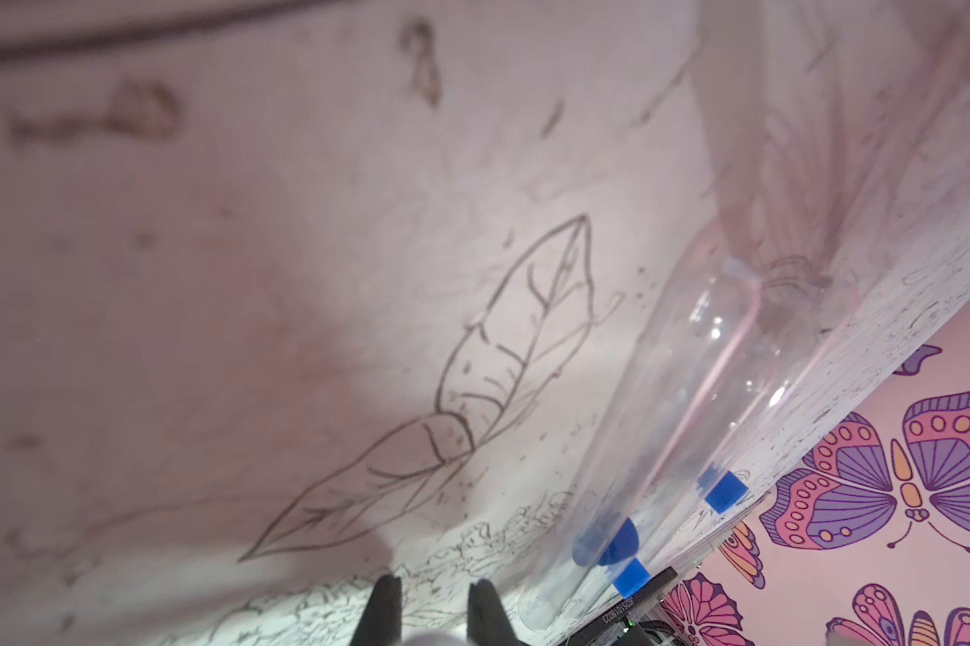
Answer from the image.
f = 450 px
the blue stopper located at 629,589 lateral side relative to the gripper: right
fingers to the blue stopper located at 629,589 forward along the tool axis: 7 cm
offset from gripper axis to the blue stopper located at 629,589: right: 9 cm; down: 9 cm
